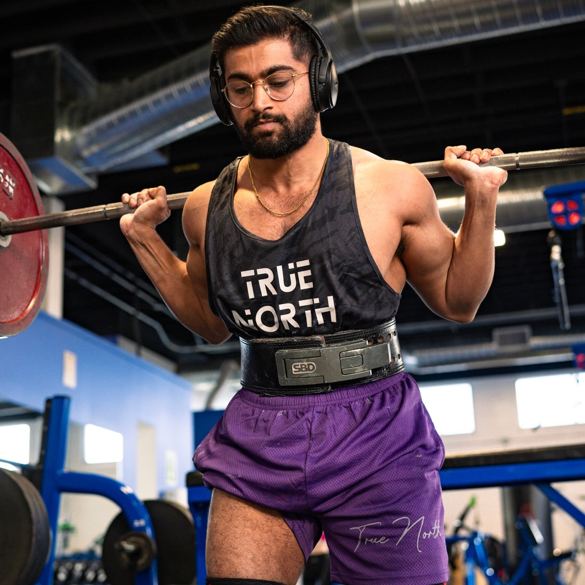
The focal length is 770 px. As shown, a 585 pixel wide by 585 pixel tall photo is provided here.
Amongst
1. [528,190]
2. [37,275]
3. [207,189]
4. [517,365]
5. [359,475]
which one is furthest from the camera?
[517,365]

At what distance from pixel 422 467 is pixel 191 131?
4666mm

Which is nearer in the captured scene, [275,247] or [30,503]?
[275,247]

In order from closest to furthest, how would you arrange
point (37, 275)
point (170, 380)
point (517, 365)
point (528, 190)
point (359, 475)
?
point (359, 475), point (37, 275), point (528, 190), point (170, 380), point (517, 365)

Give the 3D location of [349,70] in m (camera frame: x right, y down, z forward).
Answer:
(0.47, -1.84, 6.35)

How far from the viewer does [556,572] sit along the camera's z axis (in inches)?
281

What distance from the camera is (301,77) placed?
5.20 ft

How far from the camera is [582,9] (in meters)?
4.22

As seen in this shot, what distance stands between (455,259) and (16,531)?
2.02 meters

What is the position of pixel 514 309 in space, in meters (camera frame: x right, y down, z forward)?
(3.74, 0.29, 12.89)

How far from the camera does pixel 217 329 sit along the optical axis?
190 centimetres

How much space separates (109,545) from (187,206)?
7.75ft

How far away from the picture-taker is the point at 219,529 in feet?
5.06

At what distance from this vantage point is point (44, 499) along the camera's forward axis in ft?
11.3

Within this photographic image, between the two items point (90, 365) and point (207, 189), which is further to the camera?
point (90, 365)

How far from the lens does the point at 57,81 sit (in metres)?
5.82

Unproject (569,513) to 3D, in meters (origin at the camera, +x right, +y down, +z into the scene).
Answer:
(0.98, 0.78, 2.73)

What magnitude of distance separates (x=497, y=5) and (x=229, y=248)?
3.30 m

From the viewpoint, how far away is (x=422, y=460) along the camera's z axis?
154cm

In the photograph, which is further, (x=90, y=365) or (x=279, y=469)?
(x=90, y=365)

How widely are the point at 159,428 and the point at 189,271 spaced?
927cm

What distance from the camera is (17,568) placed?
2723 millimetres

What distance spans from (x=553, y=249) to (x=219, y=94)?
6877 mm
